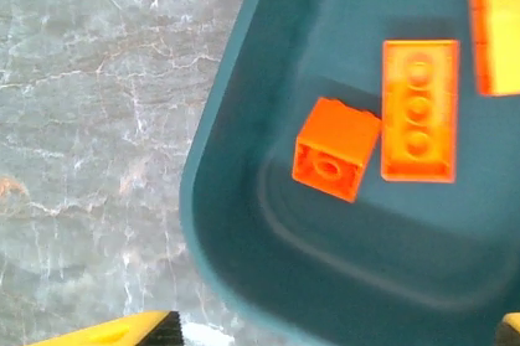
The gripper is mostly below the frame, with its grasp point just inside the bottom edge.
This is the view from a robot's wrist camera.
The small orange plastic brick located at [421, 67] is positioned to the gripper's right.
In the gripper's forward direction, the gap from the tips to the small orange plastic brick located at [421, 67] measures 15.0cm.
